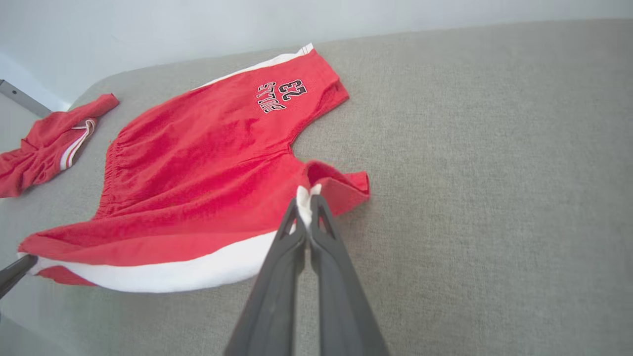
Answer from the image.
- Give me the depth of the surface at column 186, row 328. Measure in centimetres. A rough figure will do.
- 22 cm
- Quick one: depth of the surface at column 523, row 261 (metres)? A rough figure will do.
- 0.17 m
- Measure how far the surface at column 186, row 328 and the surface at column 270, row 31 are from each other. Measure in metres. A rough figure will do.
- 0.56 m
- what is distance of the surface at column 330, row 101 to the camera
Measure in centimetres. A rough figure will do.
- 28 cm
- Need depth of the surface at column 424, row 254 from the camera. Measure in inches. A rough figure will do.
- 7 in
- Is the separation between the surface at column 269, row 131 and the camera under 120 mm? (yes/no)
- no
